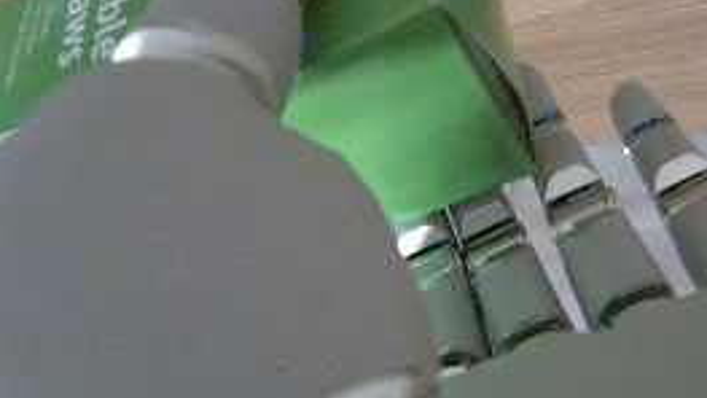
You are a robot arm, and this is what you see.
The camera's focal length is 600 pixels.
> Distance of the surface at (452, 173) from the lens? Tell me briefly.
About 12.9 centimeters from the camera.
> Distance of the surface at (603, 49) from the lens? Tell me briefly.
About 35.7 centimeters from the camera.
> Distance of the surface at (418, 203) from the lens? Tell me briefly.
About 13.7 centimeters from the camera.
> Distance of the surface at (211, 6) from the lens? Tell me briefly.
About 8.1 centimeters from the camera.
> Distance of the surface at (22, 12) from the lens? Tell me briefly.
About 16.9 centimeters from the camera.
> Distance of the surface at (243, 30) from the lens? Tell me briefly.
About 7.9 centimeters from the camera.
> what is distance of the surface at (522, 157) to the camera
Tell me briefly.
Roughly 12.4 centimeters from the viewpoint.
